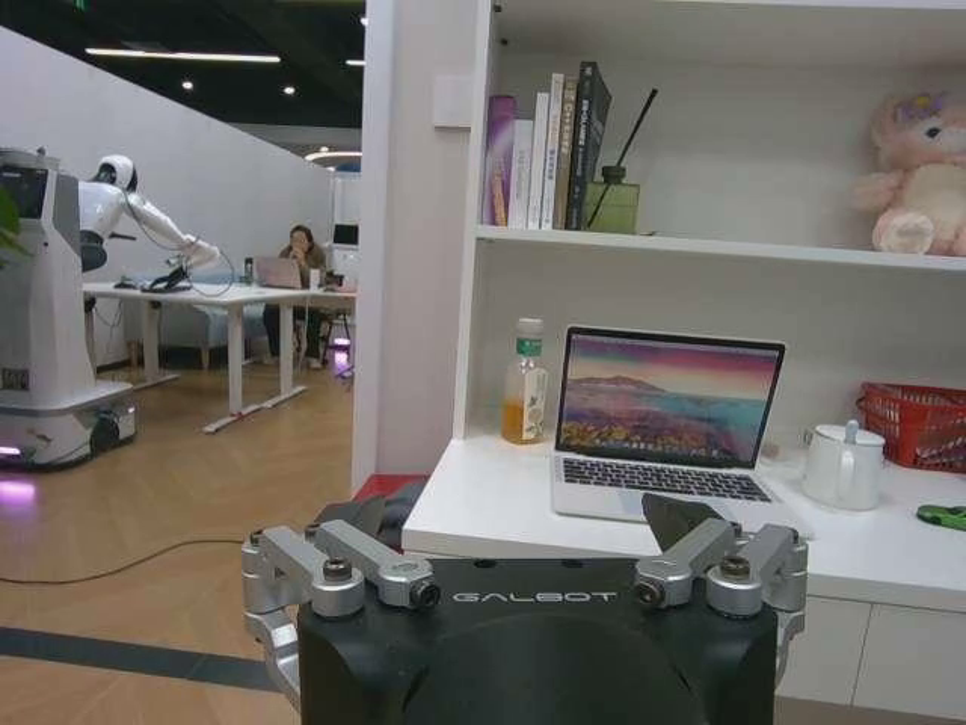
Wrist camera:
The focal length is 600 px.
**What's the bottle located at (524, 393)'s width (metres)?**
I'd say 0.066m.

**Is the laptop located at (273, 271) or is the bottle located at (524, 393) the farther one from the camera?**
The laptop is the farther one.

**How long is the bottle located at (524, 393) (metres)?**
Roughly 0.203m.

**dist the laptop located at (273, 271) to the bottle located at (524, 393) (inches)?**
160.1in or so.

